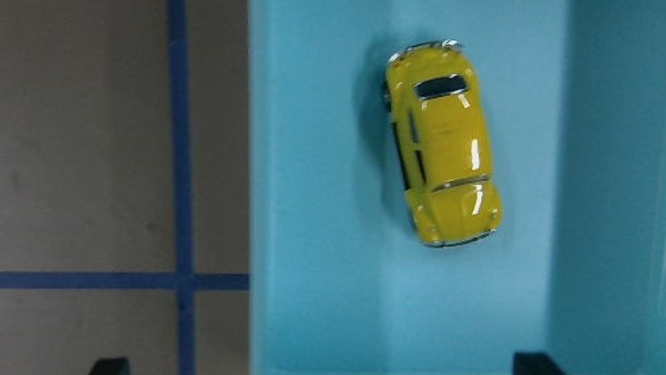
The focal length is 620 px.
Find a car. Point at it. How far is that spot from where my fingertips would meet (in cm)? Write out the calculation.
Where the fingertips would meet: pixel (318, 373), depth ≈ 16.0 cm
Car: pixel (432, 89), depth ≈ 31.1 cm
Ahead = object depth - fingertip depth = 31.1 - 16.0 = 15.1 cm
Right of the fingertips ≈ 6.7 cm
Down from the fingertips ≈ -8.5 cm
Distance = √(ahead² + right² + down²) = √(15.1² + 6.7² + (-8.5)²) = 18.6 cm
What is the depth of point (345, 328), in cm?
35.8
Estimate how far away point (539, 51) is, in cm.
33.8
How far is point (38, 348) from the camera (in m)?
0.36
